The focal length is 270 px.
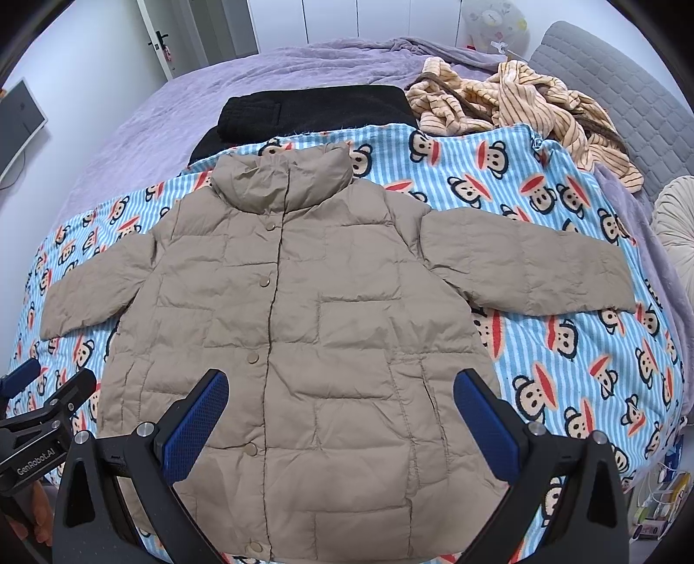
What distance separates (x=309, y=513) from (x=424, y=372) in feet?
0.654

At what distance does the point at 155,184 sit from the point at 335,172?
1.515ft

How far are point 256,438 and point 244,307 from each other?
0.518 ft

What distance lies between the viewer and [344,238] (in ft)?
1.227

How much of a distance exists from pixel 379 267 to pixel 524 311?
0.217 m

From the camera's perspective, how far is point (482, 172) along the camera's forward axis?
417 millimetres

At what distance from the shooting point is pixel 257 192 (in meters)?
0.380

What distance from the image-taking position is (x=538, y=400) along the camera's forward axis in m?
0.272

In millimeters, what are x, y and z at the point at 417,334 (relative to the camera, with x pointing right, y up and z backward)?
(88, -42, -297)

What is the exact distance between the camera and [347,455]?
0.234m

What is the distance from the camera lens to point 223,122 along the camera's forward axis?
0.423m

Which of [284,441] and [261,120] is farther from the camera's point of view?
[261,120]

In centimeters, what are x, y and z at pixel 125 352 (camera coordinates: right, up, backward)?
(-32.0, -8.2, -29.8)

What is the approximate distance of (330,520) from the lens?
7.81 inches

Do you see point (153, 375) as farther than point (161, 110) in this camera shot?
No

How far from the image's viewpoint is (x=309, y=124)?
1.485 ft

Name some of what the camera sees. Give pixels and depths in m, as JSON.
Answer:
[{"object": "blanket", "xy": [564, 347], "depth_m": 0.290}]

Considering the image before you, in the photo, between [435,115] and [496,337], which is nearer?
[496,337]
